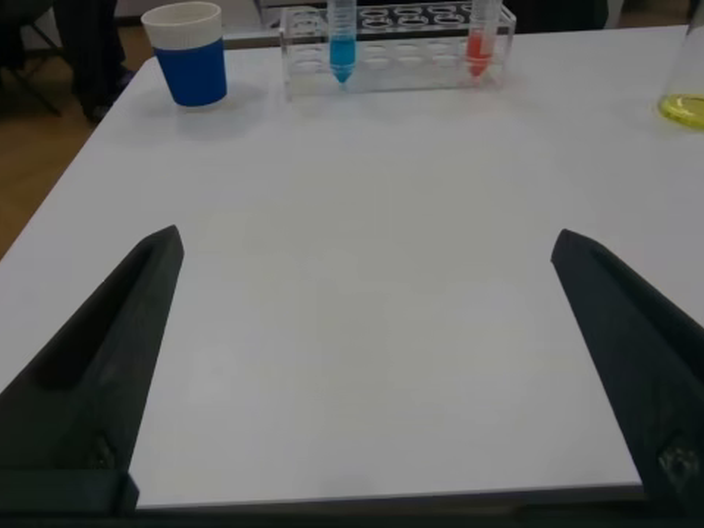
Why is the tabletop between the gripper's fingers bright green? It isn't green; it's white.
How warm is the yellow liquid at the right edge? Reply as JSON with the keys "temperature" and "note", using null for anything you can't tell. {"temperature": null, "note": "The photo can't show how warm the liquid is."}
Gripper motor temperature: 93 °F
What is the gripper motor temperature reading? 93 °F
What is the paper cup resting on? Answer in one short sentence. The paper cup is on the table.
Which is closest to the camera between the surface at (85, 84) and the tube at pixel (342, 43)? tube at pixel (342, 43)
